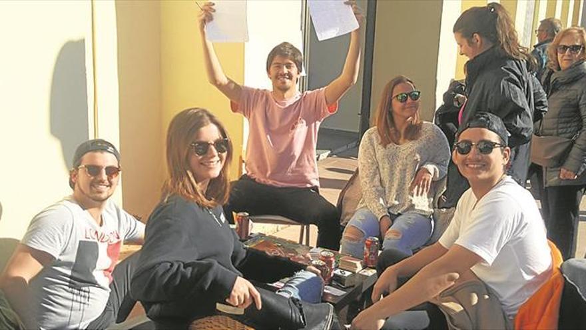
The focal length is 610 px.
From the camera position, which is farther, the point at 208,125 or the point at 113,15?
the point at 113,15

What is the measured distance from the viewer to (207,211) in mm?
2295

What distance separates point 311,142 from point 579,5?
1528 cm

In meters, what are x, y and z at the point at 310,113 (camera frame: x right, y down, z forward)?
(0.11, -0.32, 3.83)

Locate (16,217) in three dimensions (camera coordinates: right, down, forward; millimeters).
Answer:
(-1534, 292, 3359)

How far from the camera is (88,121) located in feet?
12.7

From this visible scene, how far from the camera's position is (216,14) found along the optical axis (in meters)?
3.43

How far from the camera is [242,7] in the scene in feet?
10.9

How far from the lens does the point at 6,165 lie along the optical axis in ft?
10.7

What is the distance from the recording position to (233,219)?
3.86 meters

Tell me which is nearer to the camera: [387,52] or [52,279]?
[52,279]

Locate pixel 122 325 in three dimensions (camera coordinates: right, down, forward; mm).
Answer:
(-621, 581, 2203)

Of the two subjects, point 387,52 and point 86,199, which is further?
point 387,52

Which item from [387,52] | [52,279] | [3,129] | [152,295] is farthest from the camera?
[387,52]

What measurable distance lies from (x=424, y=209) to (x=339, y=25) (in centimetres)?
114

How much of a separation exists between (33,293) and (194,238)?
0.78 meters

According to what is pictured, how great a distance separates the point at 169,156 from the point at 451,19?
262 inches

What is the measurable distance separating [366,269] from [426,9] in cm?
569

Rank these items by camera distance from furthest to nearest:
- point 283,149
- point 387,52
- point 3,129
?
point 387,52 → point 283,149 → point 3,129

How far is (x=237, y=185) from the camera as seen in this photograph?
389 centimetres

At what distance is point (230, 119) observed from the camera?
4.64 metres

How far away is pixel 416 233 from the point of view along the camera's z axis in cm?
332

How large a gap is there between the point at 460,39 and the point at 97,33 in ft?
7.37
